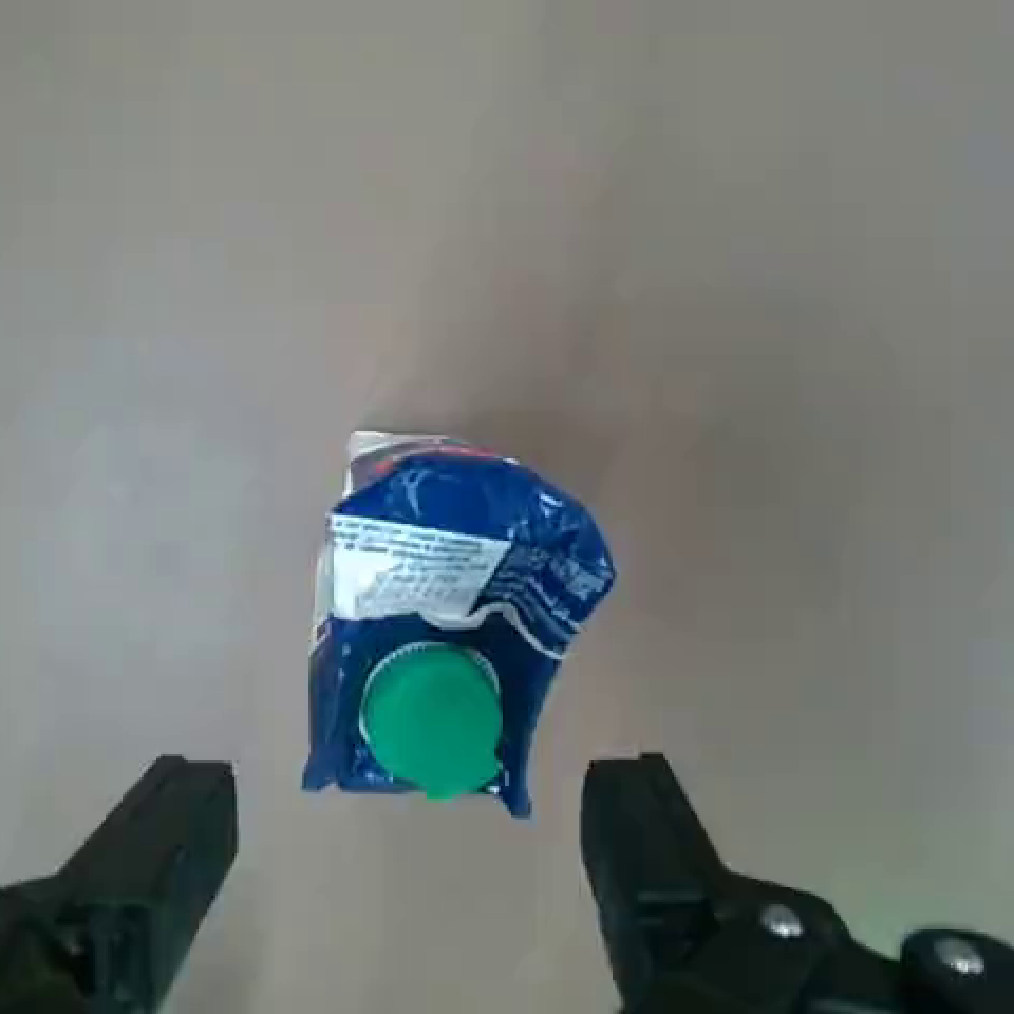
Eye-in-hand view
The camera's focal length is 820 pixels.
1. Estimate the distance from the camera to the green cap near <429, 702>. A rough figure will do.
Approximately 189 mm.
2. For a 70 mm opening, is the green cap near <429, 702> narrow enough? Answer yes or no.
Yes.
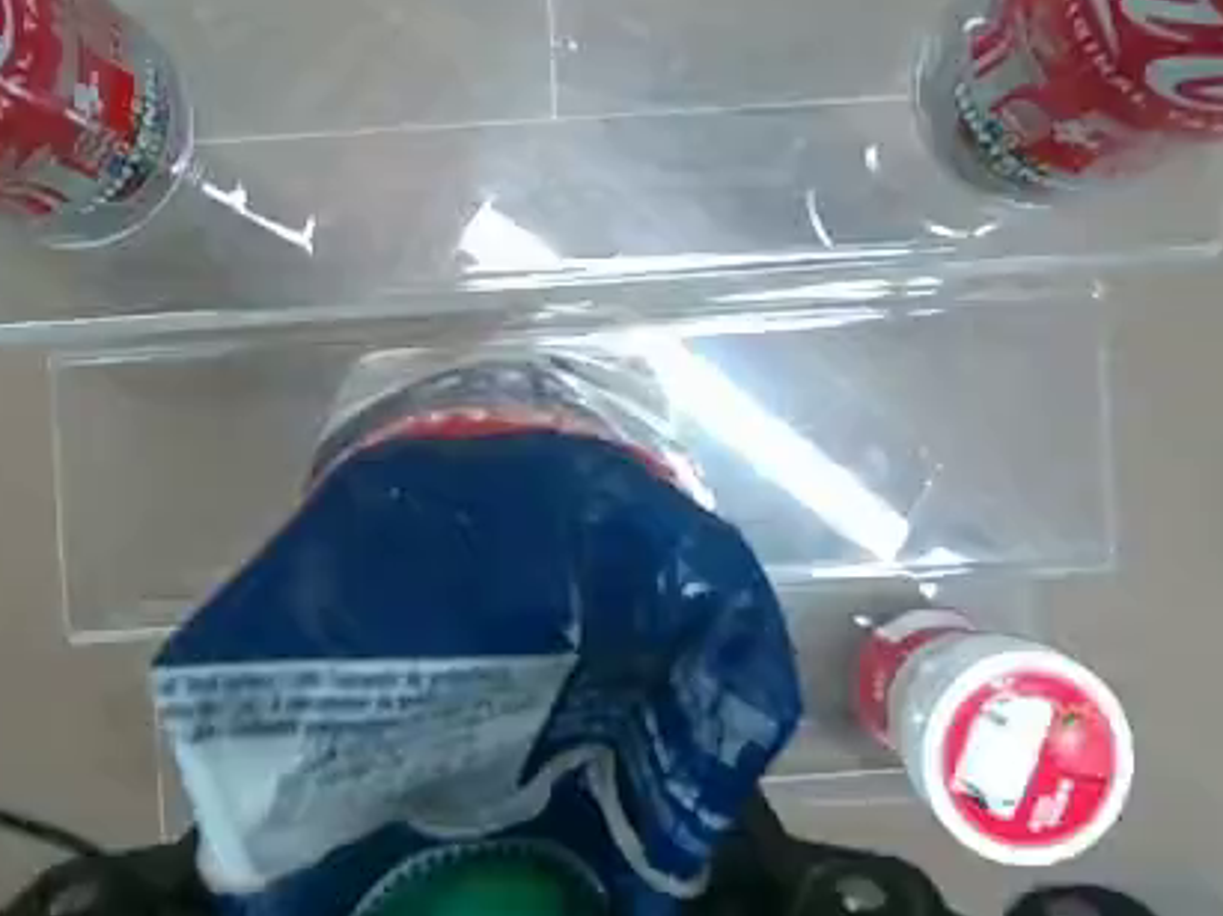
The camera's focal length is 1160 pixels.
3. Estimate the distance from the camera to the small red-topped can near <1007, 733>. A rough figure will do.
Approximately 292 mm.
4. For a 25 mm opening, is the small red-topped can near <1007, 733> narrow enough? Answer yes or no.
No.
